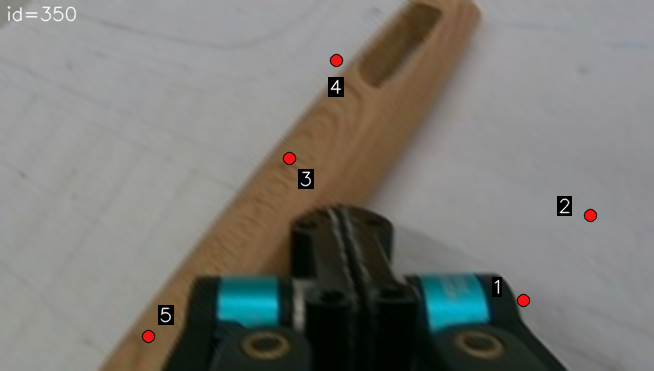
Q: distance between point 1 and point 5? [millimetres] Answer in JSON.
{"answer_mm": 65}
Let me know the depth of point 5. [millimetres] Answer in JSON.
{"answer_mm": 90}
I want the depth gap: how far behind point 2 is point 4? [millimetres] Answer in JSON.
{"answer_mm": 38}
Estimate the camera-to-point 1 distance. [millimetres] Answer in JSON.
{"answer_mm": 98}
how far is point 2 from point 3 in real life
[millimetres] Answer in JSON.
{"answer_mm": 54}
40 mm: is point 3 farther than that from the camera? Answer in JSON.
{"answer": true}
